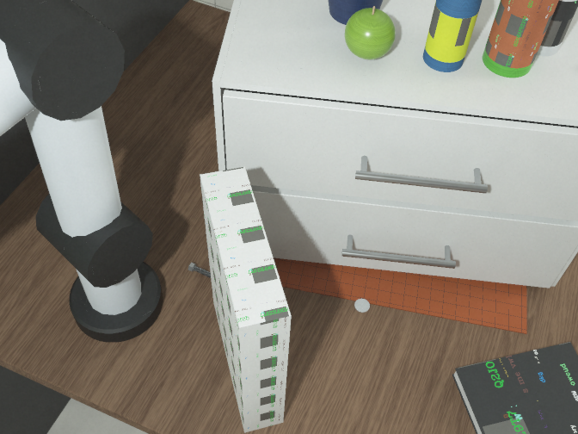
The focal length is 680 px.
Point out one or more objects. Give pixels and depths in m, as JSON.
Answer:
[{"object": "box", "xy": [247, 297], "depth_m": 0.680}]

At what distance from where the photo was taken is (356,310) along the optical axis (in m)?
1.008

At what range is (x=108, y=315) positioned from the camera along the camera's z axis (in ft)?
3.121

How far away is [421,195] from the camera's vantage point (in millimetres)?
892

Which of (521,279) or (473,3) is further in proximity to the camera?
(521,279)

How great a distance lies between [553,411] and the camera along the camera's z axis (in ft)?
2.955

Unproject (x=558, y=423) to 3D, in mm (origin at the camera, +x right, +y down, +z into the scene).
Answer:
(360, 275, 891)

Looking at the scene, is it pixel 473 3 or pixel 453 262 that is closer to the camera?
pixel 473 3

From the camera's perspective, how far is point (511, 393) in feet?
3.000

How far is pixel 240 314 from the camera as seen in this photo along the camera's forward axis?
66.8cm

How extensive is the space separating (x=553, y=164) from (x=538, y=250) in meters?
0.181

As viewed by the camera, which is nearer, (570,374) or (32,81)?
(32,81)

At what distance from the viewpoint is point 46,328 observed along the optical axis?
97.5 centimetres

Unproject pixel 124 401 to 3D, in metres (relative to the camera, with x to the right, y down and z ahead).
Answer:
(-0.220, 0.247, 0.913)

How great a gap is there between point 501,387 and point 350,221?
30.9cm

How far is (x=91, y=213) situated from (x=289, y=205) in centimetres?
27.8

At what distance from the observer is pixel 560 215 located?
2.925 feet

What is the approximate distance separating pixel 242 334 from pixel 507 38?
452 mm
